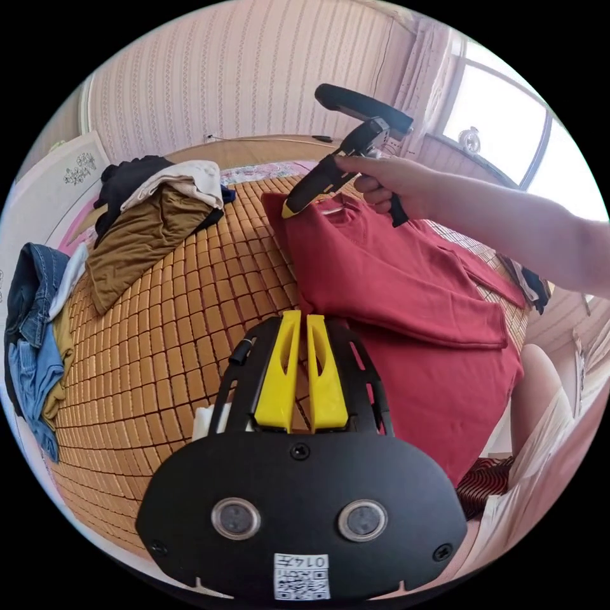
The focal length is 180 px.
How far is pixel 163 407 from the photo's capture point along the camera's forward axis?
0.513 ft

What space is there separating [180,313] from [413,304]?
0.357 meters

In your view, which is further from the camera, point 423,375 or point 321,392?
point 423,375

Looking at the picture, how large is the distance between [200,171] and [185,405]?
44.4 centimetres

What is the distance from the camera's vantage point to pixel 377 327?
236 mm

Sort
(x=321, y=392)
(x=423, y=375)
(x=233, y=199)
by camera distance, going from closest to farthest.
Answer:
1. (x=321, y=392)
2. (x=423, y=375)
3. (x=233, y=199)

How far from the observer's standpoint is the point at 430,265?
33.1cm

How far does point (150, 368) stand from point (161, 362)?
21 millimetres

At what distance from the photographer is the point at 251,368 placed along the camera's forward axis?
0.078 meters

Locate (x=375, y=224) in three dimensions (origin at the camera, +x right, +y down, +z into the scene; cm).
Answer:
(16.3, -20.5, 37.7)

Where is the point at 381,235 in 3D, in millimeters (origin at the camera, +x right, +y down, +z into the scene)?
(167, -170, 359)

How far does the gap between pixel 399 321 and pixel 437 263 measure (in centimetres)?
23.3

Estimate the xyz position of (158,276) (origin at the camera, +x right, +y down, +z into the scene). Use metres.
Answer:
(-0.259, -0.060, 0.245)

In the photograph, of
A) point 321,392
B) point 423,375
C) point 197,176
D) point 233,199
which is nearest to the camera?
point 321,392

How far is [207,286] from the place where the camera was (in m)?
0.245

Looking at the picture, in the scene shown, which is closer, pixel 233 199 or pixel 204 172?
pixel 204 172

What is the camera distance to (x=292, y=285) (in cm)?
26.6

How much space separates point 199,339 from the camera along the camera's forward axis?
208 mm

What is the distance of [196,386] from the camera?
0.585 ft

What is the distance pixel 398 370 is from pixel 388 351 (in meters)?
0.029

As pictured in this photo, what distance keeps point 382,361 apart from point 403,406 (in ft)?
0.217

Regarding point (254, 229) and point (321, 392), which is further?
point (254, 229)

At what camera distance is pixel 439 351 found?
22.9cm
